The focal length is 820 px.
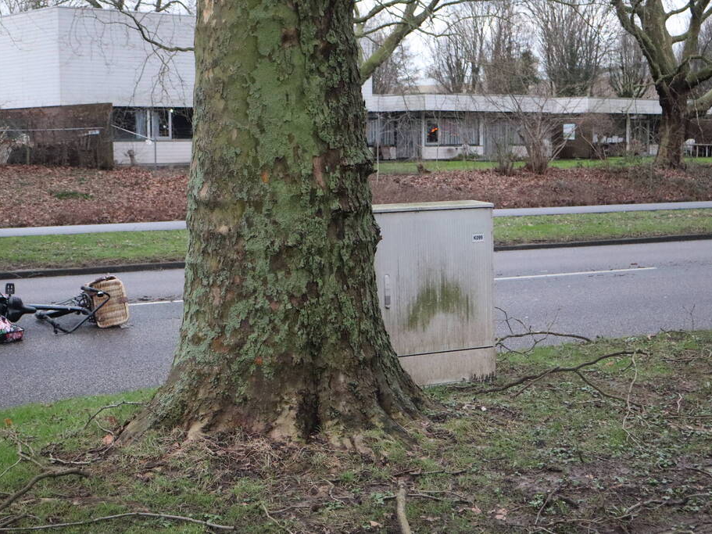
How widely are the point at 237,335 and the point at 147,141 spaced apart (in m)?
31.2

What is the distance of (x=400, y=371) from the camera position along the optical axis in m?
4.68

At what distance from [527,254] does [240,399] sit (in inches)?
450

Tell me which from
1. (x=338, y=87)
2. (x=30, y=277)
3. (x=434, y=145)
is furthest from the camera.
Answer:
(x=434, y=145)

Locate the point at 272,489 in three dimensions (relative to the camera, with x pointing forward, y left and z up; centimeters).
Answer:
(380, 39, -103)

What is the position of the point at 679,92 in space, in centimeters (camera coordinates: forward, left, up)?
(2833, -1106, 596)

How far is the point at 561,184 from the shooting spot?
82.1 feet

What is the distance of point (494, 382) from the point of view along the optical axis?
5.69 m

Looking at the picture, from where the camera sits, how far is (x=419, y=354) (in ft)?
18.1

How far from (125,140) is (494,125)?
16947 mm

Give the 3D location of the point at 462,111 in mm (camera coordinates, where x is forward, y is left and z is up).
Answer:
(42252, -5435, 7955)

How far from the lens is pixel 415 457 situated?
412cm

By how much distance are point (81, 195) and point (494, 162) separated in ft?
57.0

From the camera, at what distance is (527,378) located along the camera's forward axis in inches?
212

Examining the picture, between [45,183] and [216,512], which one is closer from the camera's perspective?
[216,512]

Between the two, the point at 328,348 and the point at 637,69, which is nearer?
the point at 328,348

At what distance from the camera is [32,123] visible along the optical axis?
1085 inches

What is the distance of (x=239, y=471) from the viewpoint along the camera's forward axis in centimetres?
394

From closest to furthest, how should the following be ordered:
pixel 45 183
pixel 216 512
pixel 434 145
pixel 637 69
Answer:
pixel 216 512, pixel 45 183, pixel 434 145, pixel 637 69

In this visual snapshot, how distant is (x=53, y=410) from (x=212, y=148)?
2293 millimetres

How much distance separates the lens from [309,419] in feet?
13.7

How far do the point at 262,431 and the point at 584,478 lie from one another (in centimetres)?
160

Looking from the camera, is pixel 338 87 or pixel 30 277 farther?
pixel 30 277
